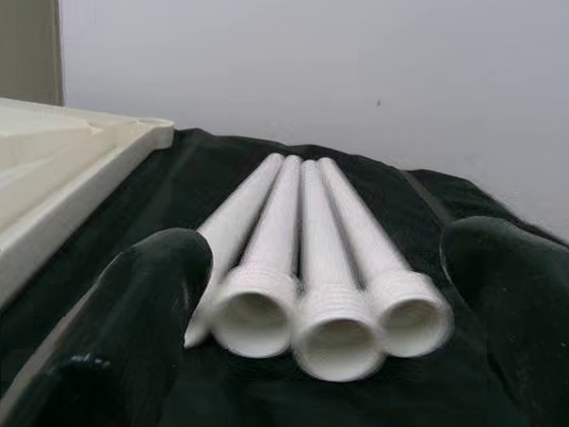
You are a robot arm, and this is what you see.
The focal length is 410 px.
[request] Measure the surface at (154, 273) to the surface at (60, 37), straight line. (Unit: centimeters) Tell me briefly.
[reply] Best guess: 71.7 cm.
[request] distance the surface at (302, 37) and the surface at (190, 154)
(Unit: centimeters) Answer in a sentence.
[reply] They're about 25.9 cm apart.
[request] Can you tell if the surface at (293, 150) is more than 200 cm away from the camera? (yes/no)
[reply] No
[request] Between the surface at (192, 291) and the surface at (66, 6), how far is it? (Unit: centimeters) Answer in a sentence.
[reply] My estimate is 70.8 cm.
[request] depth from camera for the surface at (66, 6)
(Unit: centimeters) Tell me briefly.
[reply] Maybe 62.2 cm.
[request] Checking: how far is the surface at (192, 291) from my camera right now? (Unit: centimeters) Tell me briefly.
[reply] 8.5 cm, roughly.
